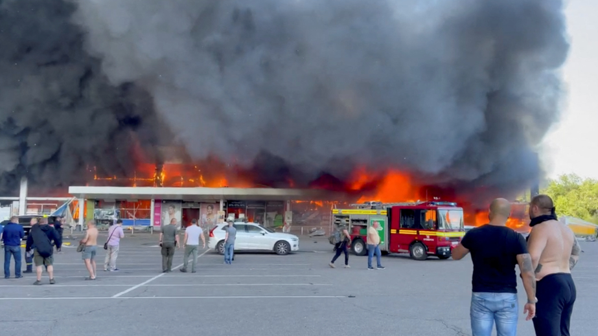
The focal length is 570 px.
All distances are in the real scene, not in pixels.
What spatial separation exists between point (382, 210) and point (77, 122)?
23.3 m

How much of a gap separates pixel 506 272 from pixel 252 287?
22.6 feet

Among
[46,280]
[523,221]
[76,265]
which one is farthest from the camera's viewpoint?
[523,221]

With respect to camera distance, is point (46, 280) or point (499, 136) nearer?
point (46, 280)

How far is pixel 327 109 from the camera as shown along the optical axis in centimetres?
3032

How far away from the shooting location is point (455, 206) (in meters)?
18.7

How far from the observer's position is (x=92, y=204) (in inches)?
1424

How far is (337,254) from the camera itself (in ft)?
49.7

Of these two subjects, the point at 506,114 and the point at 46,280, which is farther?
the point at 506,114

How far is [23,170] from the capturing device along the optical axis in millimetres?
36665

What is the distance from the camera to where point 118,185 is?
129 feet

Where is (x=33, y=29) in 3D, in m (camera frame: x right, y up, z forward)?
(-14.71, 7.68, 31.50)

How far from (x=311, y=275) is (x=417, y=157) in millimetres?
18633

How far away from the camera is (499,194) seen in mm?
35120

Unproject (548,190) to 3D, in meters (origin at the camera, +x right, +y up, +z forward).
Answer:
(31.61, -2.87, 71.42)

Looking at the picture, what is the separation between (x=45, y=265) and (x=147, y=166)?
96.1 feet

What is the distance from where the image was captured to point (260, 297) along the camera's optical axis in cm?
938

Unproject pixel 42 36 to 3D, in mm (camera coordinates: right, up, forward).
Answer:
(-14479, 7424, 32095)

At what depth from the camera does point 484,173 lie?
32.4 metres

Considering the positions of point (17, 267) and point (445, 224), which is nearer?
point (17, 267)

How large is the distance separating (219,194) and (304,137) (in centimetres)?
706

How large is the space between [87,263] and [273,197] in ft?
78.1

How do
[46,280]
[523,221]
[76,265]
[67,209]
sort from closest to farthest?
[46,280]
[76,265]
[523,221]
[67,209]
